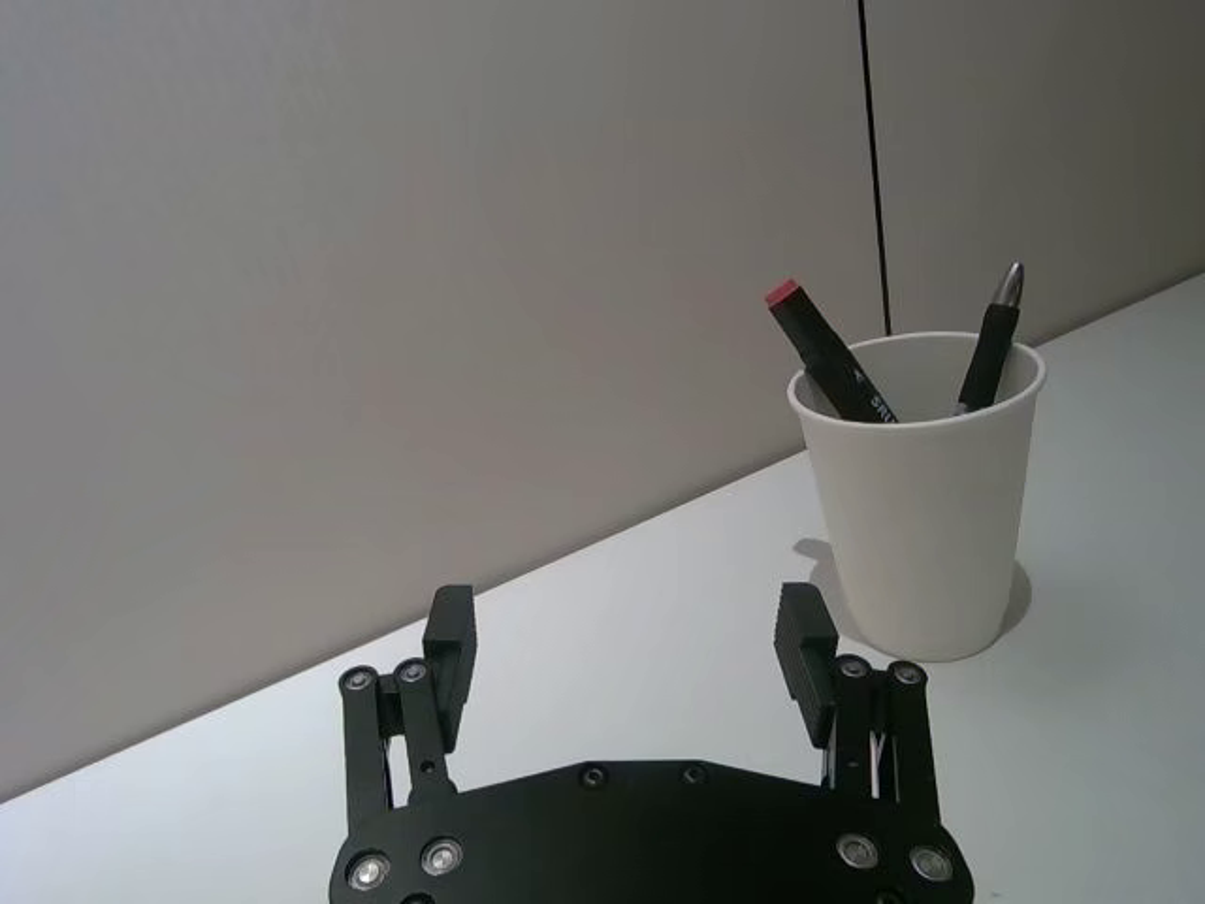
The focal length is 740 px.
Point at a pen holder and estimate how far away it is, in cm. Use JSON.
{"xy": [921, 494], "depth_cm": 25.2}
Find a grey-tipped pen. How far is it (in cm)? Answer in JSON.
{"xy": [989, 341], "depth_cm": 26.2}
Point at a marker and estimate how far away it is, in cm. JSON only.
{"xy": [829, 353], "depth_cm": 29.1}
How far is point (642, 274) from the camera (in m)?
0.400
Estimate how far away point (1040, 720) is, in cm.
26.0
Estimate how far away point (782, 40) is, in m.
0.389
